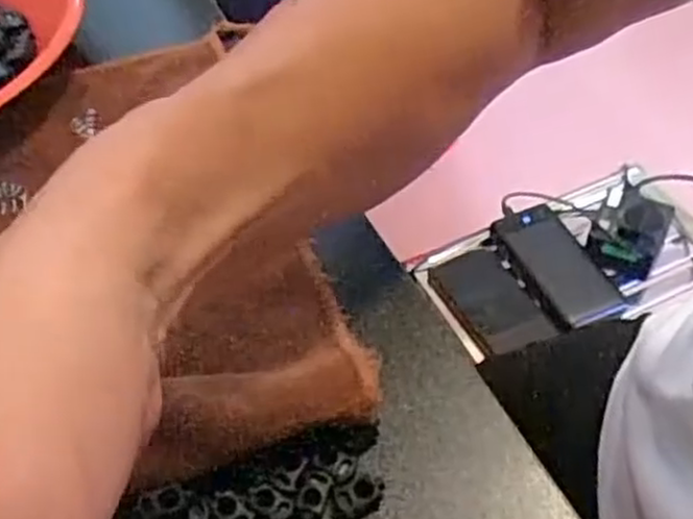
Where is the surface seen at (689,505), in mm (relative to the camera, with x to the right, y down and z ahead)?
(138, 100, 321)

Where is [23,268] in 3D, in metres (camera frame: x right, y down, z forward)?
(-0.059, 0.002, 0.140)

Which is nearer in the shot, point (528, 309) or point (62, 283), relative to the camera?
point (62, 283)

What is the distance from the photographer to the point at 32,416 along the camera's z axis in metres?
0.12

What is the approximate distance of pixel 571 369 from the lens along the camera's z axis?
54.1cm

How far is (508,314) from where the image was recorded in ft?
2.62

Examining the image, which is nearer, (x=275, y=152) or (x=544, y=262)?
(x=275, y=152)

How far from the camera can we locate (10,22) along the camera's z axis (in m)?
0.41

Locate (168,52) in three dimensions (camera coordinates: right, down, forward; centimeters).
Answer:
(-9.1, -10.5, 39.5)

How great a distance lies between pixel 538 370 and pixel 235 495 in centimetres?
34.8

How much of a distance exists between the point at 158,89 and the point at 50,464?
0.30 m

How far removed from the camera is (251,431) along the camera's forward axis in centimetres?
23.8

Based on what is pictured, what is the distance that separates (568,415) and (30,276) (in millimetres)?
461

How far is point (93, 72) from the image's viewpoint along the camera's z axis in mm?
383

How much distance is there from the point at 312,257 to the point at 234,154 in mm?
103

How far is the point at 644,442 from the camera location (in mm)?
360

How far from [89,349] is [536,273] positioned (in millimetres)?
729

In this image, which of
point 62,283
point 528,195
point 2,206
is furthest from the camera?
point 528,195

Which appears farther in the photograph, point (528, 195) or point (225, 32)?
point (528, 195)

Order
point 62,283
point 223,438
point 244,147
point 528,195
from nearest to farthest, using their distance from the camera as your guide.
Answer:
point 62,283 → point 244,147 → point 223,438 → point 528,195

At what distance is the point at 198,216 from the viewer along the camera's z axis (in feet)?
0.59

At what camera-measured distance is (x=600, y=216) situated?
0.83 meters

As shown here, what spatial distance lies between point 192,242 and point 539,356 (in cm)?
41.1
